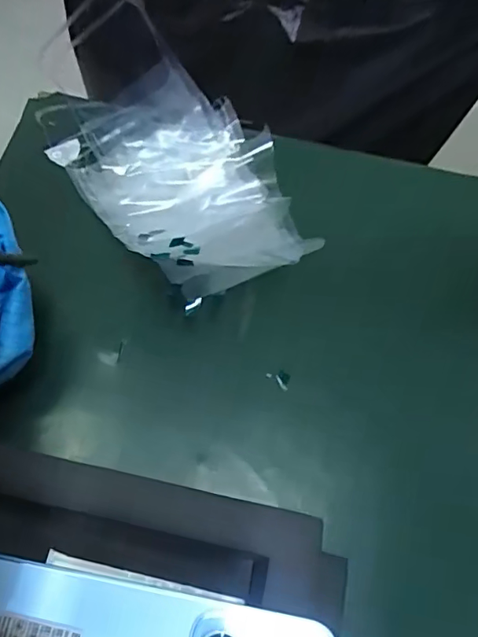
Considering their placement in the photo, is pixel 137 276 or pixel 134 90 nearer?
pixel 137 276

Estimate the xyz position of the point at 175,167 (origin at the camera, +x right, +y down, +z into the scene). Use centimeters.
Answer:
(-5.0, -9.2, 34.1)

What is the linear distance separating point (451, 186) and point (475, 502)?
0.209m

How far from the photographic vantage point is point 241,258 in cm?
30.1

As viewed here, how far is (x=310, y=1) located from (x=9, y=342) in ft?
1.447

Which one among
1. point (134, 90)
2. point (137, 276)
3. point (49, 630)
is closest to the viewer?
point (49, 630)

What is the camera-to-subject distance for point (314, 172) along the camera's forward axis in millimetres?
389

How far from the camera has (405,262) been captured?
1.124ft

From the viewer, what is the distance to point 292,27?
0.548 m

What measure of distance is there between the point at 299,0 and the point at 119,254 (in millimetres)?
336

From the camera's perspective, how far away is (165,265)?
298 mm

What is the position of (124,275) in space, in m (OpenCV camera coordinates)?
(-0.076, -0.022, 0.300)

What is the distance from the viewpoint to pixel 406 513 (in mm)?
292

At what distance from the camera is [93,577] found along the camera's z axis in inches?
6.08

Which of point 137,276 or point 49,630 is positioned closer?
point 49,630

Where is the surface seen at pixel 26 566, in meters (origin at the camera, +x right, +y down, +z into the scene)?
(-0.083, 0.096, 0.154)

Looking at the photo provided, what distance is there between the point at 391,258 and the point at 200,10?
0.355m

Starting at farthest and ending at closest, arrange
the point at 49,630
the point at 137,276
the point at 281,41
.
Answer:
the point at 281,41, the point at 137,276, the point at 49,630

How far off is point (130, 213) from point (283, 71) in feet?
1.033

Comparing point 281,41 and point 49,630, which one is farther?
point 281,41

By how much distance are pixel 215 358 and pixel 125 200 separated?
12.1cm

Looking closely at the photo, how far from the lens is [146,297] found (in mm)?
298

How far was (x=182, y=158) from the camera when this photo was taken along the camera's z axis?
34.2 centimetres
